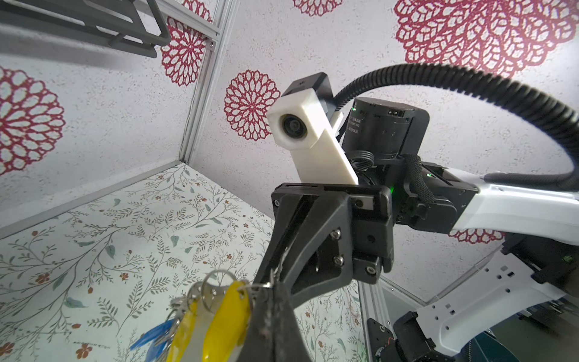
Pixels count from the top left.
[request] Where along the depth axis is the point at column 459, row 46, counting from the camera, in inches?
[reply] The point at column 459, row 46 lies at roughly 19 in from the camera.
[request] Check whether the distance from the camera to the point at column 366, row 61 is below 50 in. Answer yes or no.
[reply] yes
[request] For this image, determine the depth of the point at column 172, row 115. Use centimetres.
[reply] The range from the camera to the point at column 172, row 115 is 65 cm.
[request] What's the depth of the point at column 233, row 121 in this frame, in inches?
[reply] The point at column 233, row 121 is at a depth of 28 in.
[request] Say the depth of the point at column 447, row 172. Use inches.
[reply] The distance from the camera to the point at column 447, row 172 is 10 in.
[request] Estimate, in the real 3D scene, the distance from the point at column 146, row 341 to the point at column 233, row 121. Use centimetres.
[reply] Between the point at column 146, row 341 and the point at column 233, row 121, the distance is 59 cm.
